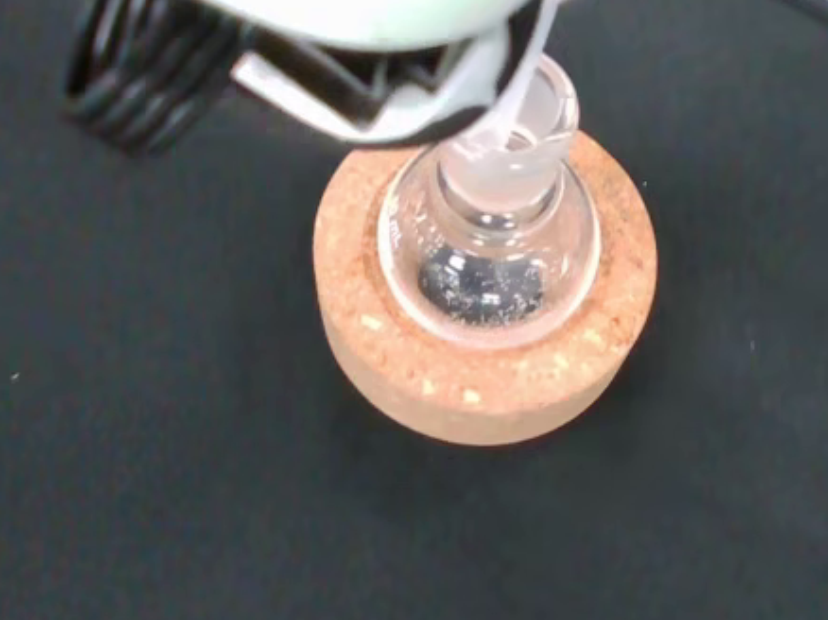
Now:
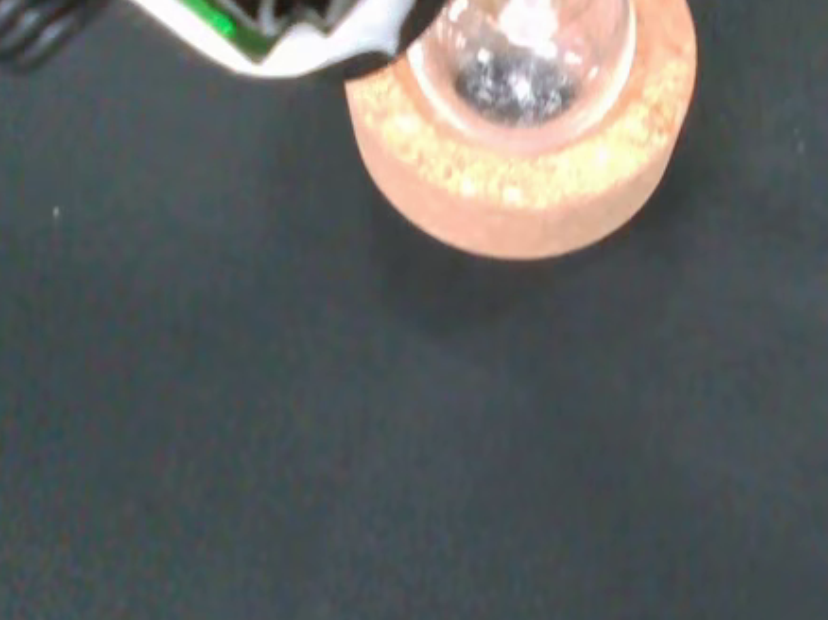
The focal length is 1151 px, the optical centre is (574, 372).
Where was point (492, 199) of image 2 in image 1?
[452, 400]
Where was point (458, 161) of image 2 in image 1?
[421, 362]
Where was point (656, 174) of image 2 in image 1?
[611, 374]
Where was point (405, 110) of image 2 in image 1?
[372, 310]
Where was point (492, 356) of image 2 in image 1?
[441, 543]
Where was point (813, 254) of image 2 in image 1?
[759, 455]
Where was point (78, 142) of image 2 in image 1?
[48, 308]
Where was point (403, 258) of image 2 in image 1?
[361, 439]
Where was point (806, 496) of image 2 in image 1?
out of view
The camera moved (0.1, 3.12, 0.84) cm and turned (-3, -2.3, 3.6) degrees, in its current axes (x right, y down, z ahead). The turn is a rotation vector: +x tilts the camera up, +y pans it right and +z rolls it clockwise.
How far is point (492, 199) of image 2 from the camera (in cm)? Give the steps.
Match in image 1: (452, 400)
Lens distortion: small
Corrected for the turn = (452, 400) rotated by (3, 2.3, -3.6) degrees = (499, 346)
Parallax in y = 346 - 199 = 147 px
Pixels from centre = 346 - 372 = -26 px
Depth = (focal length * move down - pixels from centre * move ahead) / parallax = (1151 * 3.12 - (-26) * 0.84) / 147 = (3591.12 - (-21.84)) / 147 = 3612.96 / 147 = 24.6 cm
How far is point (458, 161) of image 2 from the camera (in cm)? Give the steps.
Match in image 1: (421, 362)
Lens distortion: small
Corrected for the turn = (421, 362) rotated by (3, 2.3, -3.6) degrees = (465, 310)
Parallax in y = 310 - 161 = 149 px
Pixels from centre = 310 - 372 = -62 px
Depth = (focal length * move down - pixels from centre * move ahead) / parallax = (1151 * 3.12 - (-62) * 0.84) / 149 = (3591.12 - (-52.08)) / 149 = 3643.2 / 149 = 24.5 cm
